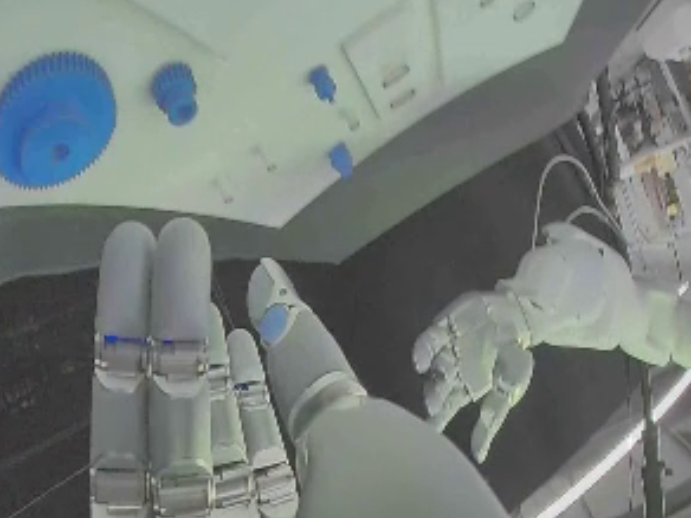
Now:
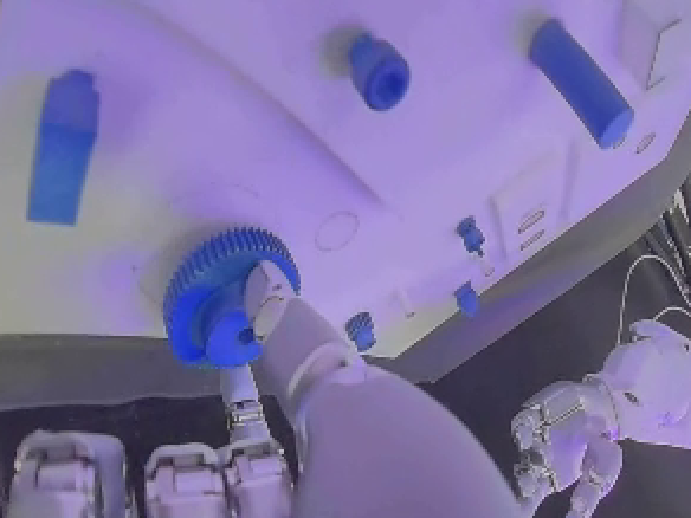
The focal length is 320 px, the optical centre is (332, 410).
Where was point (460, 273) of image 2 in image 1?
[323, 127]
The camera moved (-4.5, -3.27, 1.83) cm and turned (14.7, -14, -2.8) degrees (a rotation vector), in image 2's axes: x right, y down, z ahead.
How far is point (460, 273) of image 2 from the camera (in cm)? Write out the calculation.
In image 1: (323, 127)
Lens distortion: too large to triangulate
Estimated depth ≈ 25.9 cm
